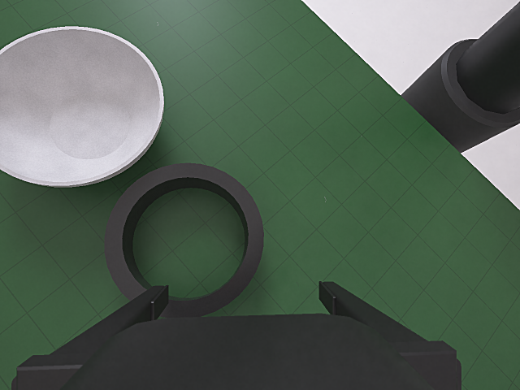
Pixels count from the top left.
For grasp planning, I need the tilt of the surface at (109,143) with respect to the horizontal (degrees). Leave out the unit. 0
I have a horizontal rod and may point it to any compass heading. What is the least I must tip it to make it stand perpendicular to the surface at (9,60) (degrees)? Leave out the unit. 16
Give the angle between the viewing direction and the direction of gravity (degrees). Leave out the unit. 17
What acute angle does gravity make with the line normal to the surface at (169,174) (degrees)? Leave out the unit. 0
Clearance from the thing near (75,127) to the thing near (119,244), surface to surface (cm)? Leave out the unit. 1
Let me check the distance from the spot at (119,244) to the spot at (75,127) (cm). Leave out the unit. 10
